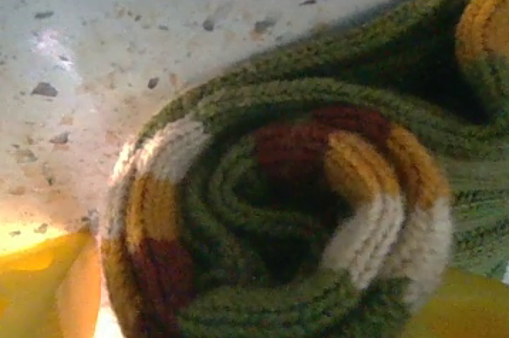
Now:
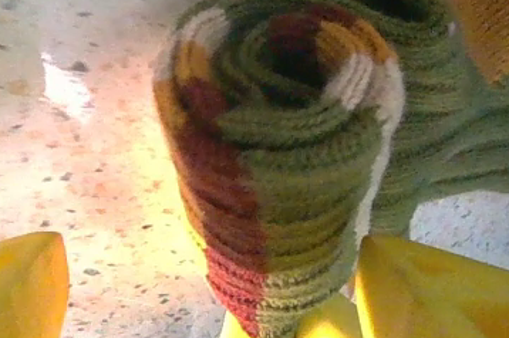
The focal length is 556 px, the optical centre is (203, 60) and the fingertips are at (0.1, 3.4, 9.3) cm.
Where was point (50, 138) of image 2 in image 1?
[13, 183]
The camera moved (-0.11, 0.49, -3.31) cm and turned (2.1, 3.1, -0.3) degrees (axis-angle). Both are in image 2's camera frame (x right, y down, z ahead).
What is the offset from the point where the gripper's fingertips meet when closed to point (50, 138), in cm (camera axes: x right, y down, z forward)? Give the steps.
Match in image 1: (13, 183)
Lens distortion: small
Without the rotation = (13, 183) rotated by (-2.1, -3.1, 0.3) degrees = (-24, 206)
Disparity in x = -24 - 50 = -74 px
Pixels from centre = -24 - 203 = -227 px
Depth = (focal length * move right - pixels from centre * move ahead) / disparity = (556 * (-0.11) - (-227) * (-3.31)) / (-74) = (-61.16 - 751.37) / (-74) = -812.53 / (-74) = 11.0 cm
Right of the camera = (x - centre x) * depth / focal length = (50 - 203) * 11.0 / 556 = -3.0 cm
Down from the camera = (y - centre y) * depth / focal length = (138 - 60) * 11.0 / 556 = 1.5 cm
From the fingertips = (right, down, depth) - fingertips = (-3.0, 1.5, 11.0) - (0.1, 3.4, 9.3) = (-3.1, -1.9, 1.7) cm
If I closed now, would that point be between the fingertips? no
